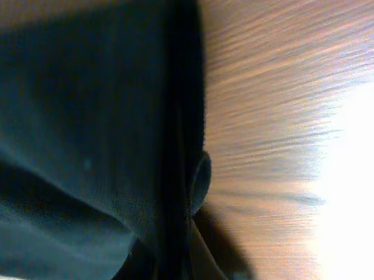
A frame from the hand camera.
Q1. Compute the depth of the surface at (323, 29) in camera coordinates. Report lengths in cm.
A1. Somewhere near 8.7 centimetres.

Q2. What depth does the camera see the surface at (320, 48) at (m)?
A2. Approximately 0.090 metres.

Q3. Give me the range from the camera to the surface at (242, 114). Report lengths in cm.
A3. Depth: 10.8 centimetres.

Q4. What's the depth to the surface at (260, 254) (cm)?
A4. Around 14.1 centimetres.

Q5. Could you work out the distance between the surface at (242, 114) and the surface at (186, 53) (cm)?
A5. Somewhere around 3.4 centimetres.

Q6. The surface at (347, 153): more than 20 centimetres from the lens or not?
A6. No.

